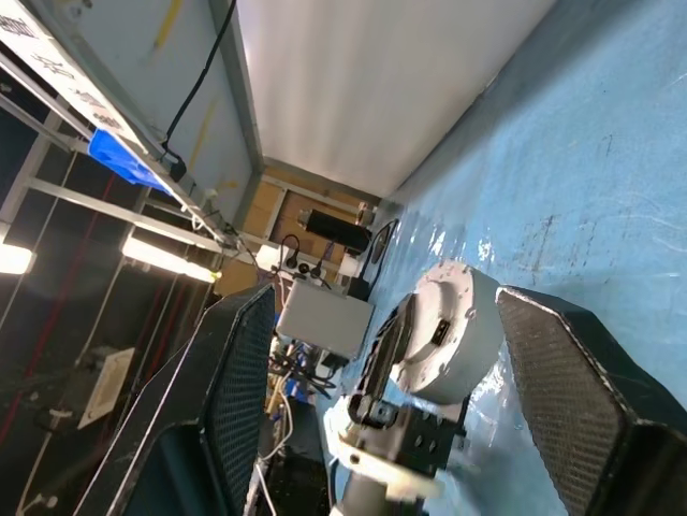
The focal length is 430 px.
What's the z-distance of the spot at (x=230, y=354) from the camera?
[A] 16 inches
[B] 5 inches
[C] 9 inches
[D] 3 inches
[D]
What's the z-distance of the spot at (x=564, y=498) from the camera? In inches, please. A rough figure will do.
3 inches
What's the z-distance of the spot at (x=642, y=205) from the camera?
[A] 9 inches
[B] 6 inches
[A]
What's the z-distance of the spot at (x=265, y=294) from the camera?
[A] 2 inches
[B] 5 inches
[C] 8 inches
[D] 4 inches
[D]
What's the z-distance of the spot at (x=501, y=96) from the camera?
[A] 11 inches
[B] 22 inches
[B]
